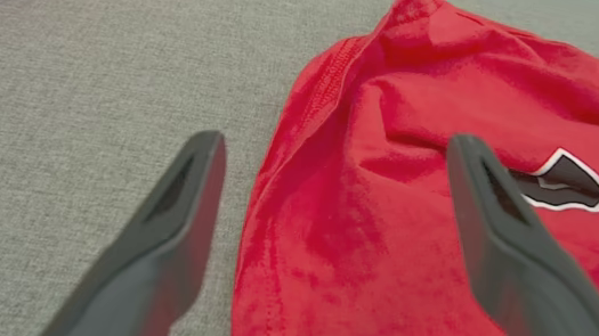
[INFO] depth reading for the point at (103, 182): 8.5 in
[INFO] point-to-point distance the point at (213, 335)–the red cloth near (387, 277): 2.3 in
[INFO] the red cloth near (387, 277) camera depth: 7.3 in
[INFO] 3D distance between the point at (103, 182) and the point at (27, 197): 1.0 in
[INFO] the point at (27, 197) depth (from camera): 8.2 in
[INFO] more distant: the point at (213, 335) or the point at (105, 175): the point at (105, 175)
[INFO] the point at (251, 47) z distance from camera: 11.7 in
